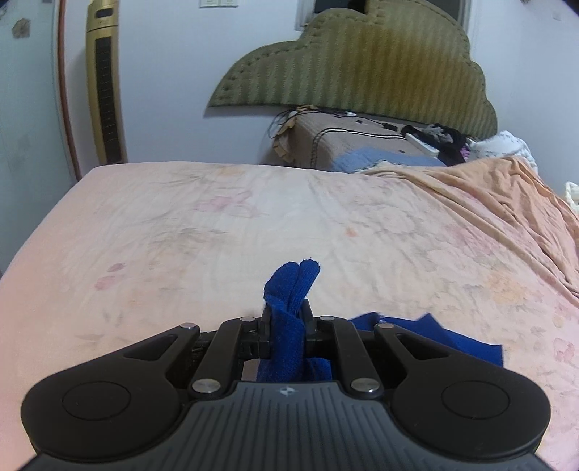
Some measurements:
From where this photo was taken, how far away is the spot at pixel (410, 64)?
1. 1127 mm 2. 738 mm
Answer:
1. 1127 mm
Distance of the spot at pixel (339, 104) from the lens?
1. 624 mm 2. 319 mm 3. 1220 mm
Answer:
3. 1220 mm
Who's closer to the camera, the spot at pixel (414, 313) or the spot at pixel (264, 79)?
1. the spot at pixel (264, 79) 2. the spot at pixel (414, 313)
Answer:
2. the spot at pixel (414, 313)
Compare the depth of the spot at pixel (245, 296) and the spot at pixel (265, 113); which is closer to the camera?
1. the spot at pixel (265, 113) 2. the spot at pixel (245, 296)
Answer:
2. the spot at pixel (245, 296)
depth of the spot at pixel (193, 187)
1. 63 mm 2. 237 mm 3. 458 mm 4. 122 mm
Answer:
3. 458 mm
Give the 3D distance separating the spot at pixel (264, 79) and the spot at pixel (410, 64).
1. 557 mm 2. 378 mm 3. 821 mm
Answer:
3. 821 mm
